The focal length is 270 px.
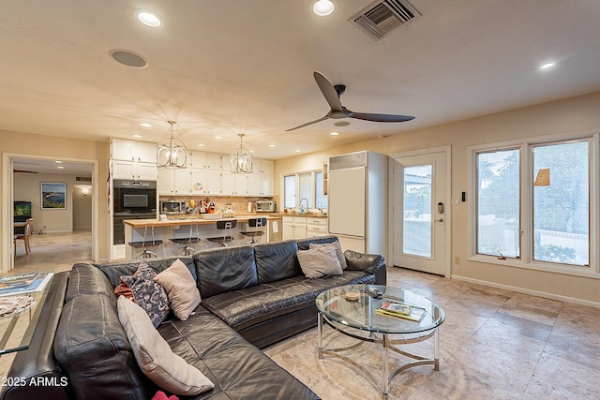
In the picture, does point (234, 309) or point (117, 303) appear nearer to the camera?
point (117, 303)

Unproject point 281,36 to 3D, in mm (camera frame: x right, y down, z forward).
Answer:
(-144, -1291, 2123)

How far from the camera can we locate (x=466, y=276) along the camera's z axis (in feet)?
14.1

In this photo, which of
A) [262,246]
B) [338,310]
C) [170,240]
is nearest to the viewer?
[338,310]

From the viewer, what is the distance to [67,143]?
538cm

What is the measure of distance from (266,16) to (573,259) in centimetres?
459

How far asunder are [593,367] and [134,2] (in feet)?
13.9

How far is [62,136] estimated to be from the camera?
5250 millimetres

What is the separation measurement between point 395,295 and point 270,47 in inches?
95.0

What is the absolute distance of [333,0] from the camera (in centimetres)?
173

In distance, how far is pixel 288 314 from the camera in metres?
2.38

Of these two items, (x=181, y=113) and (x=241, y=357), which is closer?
(x=241, y=357)

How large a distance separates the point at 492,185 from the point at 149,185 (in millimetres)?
6381

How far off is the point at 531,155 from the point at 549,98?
752mm

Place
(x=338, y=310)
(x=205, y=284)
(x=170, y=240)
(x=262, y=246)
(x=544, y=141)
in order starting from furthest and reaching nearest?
(x=170, y=240) > (x=544, y=141) > (x=262, y=246) > (x=205, y=284) > (x=338, y=310)

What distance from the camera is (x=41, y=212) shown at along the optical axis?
10117 mm

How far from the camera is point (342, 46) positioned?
2.27 metres

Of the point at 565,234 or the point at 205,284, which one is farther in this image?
the point at 565,234

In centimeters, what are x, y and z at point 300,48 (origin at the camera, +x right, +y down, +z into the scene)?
(0, -129, 230)

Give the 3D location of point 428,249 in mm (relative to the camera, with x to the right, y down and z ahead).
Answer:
(2289, 882, 4793)

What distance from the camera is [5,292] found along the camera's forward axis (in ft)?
4.81

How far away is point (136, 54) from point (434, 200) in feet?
15.3

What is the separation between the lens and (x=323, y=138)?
216 inches
